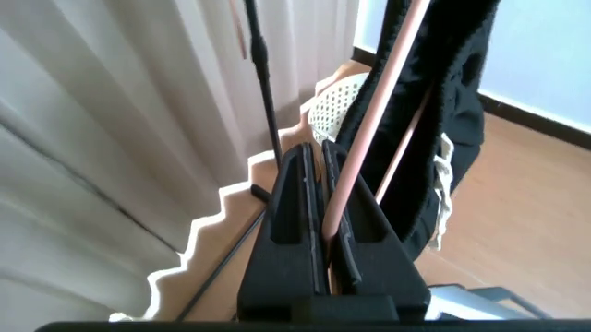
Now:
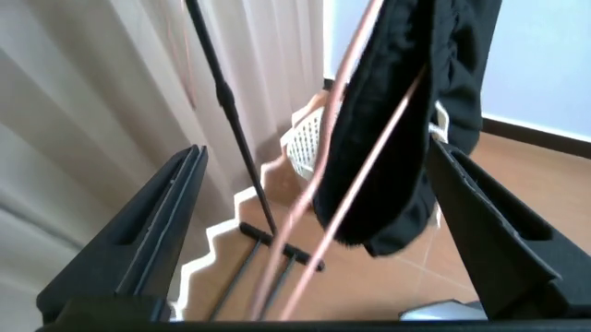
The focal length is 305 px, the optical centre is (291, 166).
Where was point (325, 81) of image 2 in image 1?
[354, 50]
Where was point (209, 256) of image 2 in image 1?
[219, 215]
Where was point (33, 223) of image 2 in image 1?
[57, 162]
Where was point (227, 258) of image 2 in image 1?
[236, 218]
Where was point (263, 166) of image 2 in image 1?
[280, 130]
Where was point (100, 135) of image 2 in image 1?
[125, 79]
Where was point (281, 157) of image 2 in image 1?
[299, 123]
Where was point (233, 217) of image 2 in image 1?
[246, 179]
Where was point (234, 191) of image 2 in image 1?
[249, 152]
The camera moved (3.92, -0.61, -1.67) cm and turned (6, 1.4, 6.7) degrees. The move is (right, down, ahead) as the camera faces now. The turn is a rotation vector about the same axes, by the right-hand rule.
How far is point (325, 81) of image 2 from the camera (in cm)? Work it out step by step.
In image 1: (354, 50)
Lens distortion: small
With the camera's turn undone = (354, 50) rotated by (-6, -1.4, -6.7) degrees = (333, 80)
Shift in x = 333 − 325 = 8 px, too small to triangulate
Estimated depth ≈ 181.4 cm
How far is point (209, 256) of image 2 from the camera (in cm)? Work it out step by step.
In image 1: (219, 215)
Lens distortion: small
With the camera's turn undone = (219, 215) rotated by (-6, -1.4, -6.7) degrees = (218, 258)
Shift in x = 218 − 209 = 9 px, too small to triangulate
Estimated depth ≈ 129.8 cm
